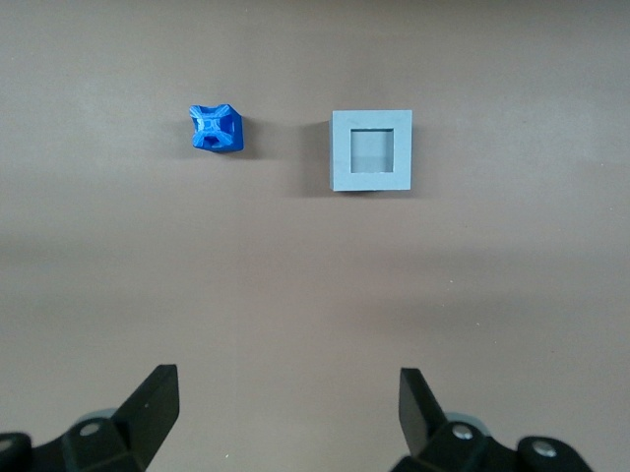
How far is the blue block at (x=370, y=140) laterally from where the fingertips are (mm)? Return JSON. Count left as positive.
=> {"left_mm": -67}
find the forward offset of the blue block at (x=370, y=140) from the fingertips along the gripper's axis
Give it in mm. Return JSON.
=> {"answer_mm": 305}
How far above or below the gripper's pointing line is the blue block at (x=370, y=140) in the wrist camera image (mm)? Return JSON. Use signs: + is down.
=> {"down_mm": -128}
